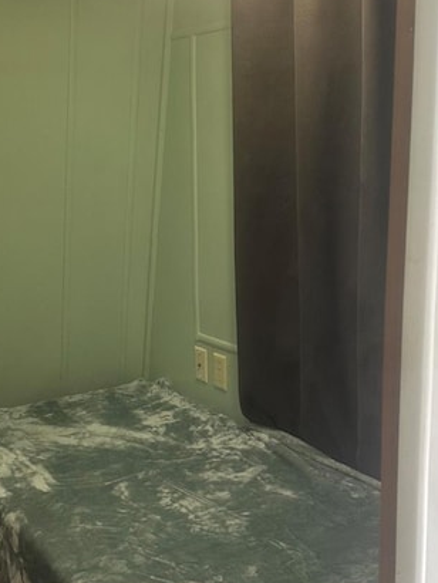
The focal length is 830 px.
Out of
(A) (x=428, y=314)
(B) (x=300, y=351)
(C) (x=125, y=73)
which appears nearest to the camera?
(A) (x=428, y=314)

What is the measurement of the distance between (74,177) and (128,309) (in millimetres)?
528

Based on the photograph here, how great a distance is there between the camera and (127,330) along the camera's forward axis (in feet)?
9.96

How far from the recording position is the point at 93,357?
296cm

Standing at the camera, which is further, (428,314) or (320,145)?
(320,145)

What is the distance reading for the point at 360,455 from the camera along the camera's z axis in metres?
2.21

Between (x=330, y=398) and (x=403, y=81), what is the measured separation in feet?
4.68

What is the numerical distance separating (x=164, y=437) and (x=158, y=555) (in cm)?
69

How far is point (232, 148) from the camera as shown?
8.42ft

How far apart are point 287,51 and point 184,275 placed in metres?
0.89

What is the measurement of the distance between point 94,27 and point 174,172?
1.76ft

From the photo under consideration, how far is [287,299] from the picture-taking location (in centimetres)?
239

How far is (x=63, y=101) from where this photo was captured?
2.70m

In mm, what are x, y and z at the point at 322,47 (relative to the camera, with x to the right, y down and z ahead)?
(254, -606, 2134)

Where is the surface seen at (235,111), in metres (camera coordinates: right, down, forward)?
(0.04, -0.51, 2.43)

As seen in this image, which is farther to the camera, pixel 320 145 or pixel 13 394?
pixel 13 394

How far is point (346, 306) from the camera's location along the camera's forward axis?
220 centimetres

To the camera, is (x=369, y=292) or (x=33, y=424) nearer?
(x=369, y=292)

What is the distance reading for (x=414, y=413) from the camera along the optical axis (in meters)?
0.97

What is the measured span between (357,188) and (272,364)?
602 mm

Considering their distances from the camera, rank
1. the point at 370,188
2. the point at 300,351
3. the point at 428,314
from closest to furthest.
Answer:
1. the point at 428,314
2. the point at 370,188
3. the point at 300,351

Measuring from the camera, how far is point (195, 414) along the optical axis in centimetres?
276

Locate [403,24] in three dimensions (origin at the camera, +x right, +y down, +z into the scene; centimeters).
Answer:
(20, -28, 93)
